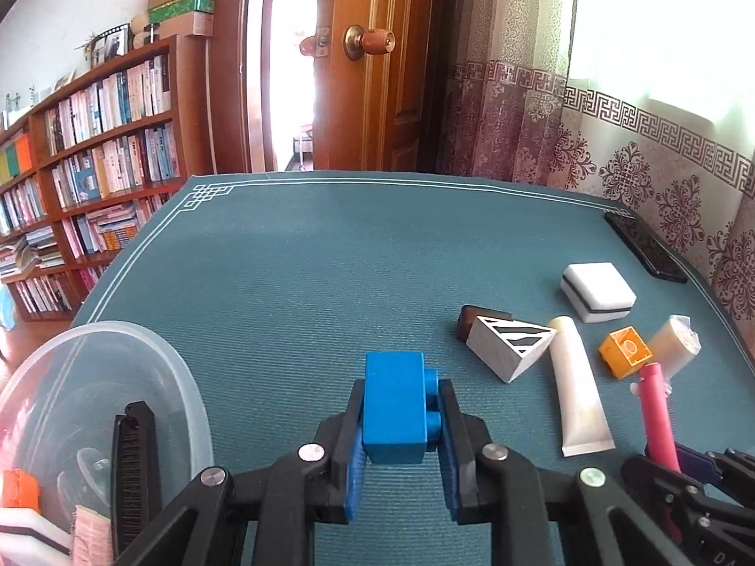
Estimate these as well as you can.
What does the blue toy brick at column 396, row 385 measure across, in inches? Format: JSON Answer: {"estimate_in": 0.7}
From the camera, how far is the white tube at column 583, row 419, in inches? Format: JSON Answer: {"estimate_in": 6.6}
distance camera the black comb at column 141, row 463
Report lengths in inches. Format: JSON Answer: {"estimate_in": 4.6}
